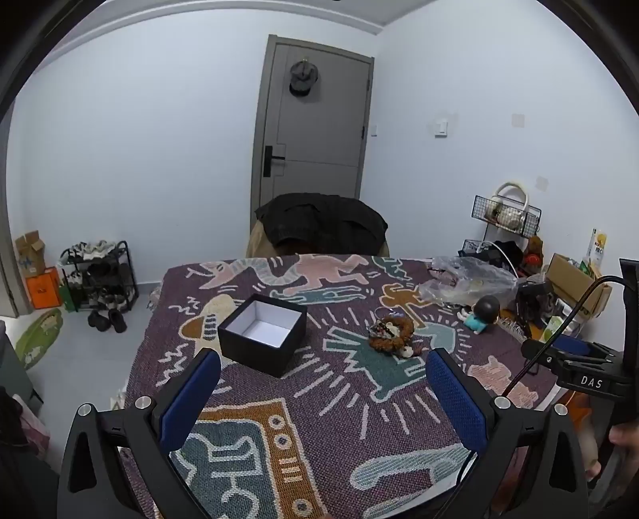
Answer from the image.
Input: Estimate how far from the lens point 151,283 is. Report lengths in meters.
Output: 1.663 m
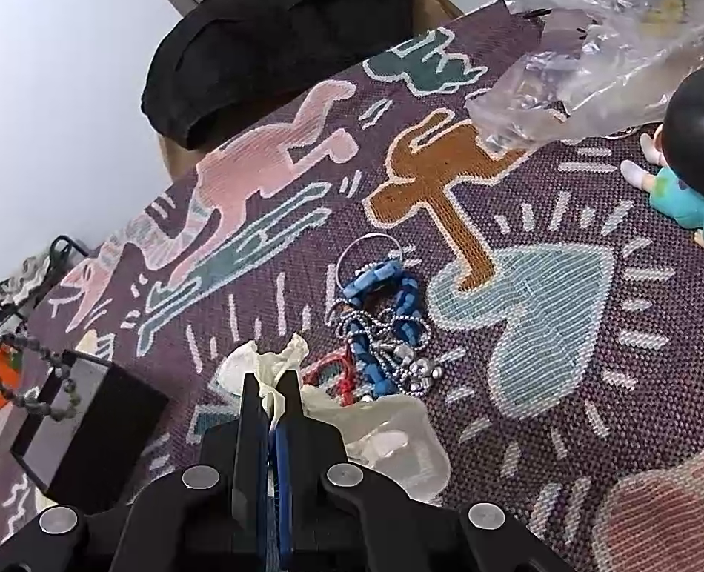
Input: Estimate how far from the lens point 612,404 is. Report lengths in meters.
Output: 0.181 m
